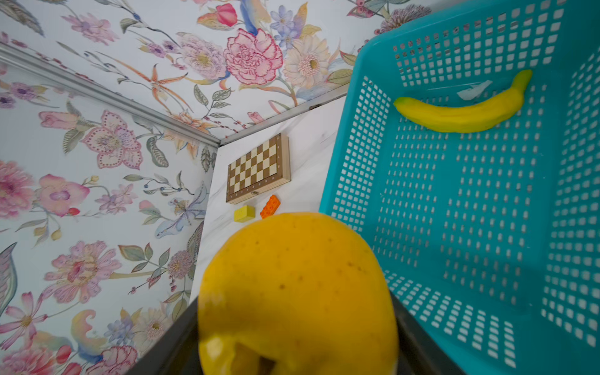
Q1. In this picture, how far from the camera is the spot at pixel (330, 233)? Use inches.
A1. ~2.9 in

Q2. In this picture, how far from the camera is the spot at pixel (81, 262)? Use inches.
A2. ~22.1 in

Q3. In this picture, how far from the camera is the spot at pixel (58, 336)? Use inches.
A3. ~20.7 in

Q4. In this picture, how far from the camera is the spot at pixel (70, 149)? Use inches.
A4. ~21.7 in

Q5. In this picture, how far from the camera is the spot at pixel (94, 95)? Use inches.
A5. ~22.8 in

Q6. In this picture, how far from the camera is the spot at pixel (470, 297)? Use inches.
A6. ~10.7 in

